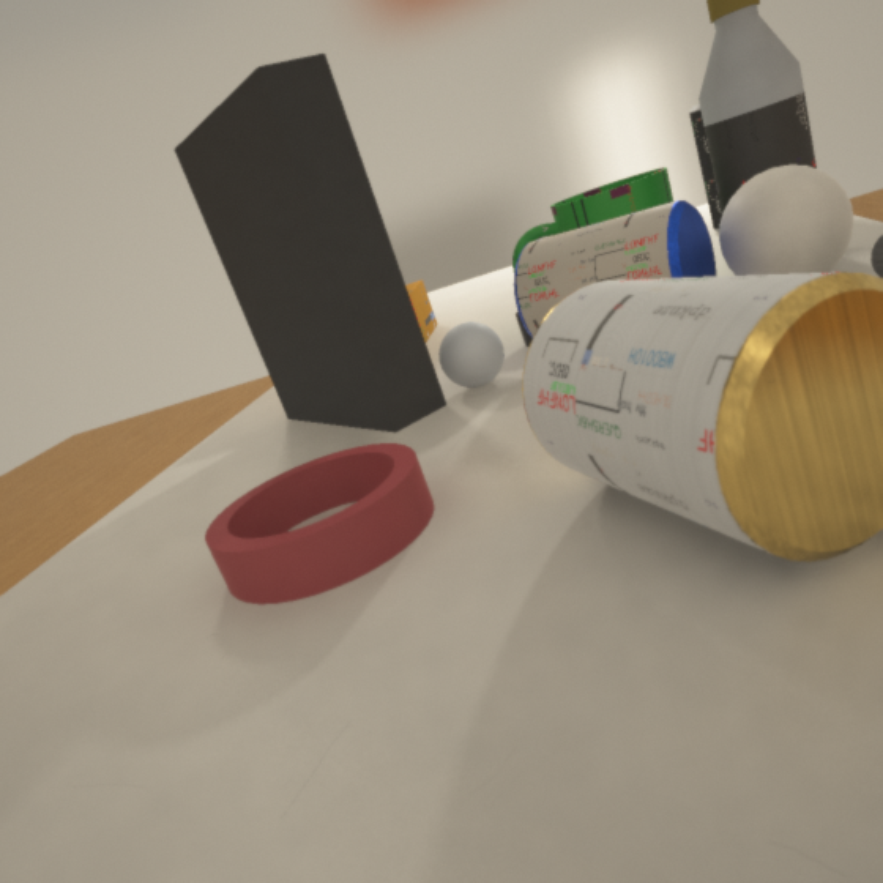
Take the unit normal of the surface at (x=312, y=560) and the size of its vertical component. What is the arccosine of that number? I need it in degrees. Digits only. 90
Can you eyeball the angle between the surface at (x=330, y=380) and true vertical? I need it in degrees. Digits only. 0
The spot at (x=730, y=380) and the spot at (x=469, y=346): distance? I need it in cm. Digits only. 29.3
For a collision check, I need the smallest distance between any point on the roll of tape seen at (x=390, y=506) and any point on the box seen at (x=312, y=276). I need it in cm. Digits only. 8.5
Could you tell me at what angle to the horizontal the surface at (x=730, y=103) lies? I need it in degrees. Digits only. 90
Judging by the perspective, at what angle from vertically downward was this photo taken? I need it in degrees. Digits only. 72
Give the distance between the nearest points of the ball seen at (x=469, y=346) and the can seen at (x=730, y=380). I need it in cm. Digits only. 17.8
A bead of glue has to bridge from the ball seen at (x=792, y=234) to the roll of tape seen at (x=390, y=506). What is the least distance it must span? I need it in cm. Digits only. 24.2
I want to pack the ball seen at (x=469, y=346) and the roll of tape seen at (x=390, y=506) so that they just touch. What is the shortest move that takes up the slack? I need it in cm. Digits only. 12.6
